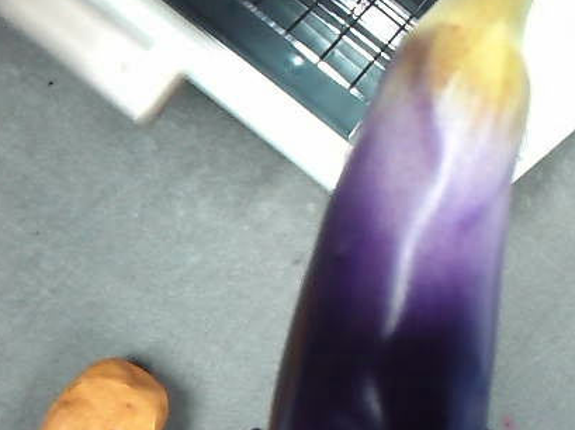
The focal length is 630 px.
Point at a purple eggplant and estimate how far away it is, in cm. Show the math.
Position in the image: (395, 353)
Endpoints: (302, 286), (498, 307)
Apparent size = √((498 - 302)² + (307 - 286)²) = 197 px
Physical size ≈ 3.0 cm
Depth = focal length × physical size / apparent size = 630 × 3.0 / 197 = 9.6 cm
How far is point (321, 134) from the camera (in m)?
0.391
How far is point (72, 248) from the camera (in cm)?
38.1
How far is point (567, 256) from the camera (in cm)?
49.8
